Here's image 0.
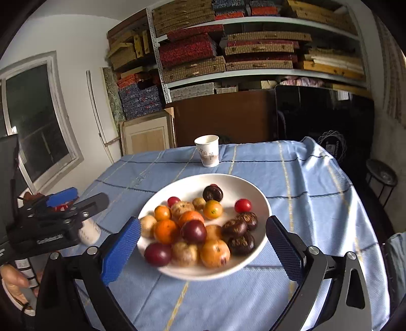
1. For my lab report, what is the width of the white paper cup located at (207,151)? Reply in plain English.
Maybe 2.4 inches.
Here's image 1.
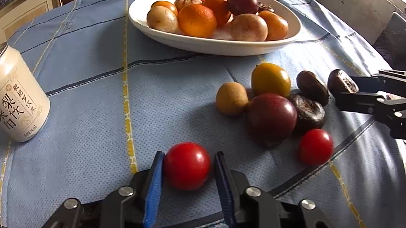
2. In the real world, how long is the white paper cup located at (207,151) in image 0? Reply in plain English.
Maybe 4.1 inches.
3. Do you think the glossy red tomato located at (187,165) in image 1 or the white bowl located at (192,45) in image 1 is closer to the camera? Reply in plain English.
That's the glossy red tomato.
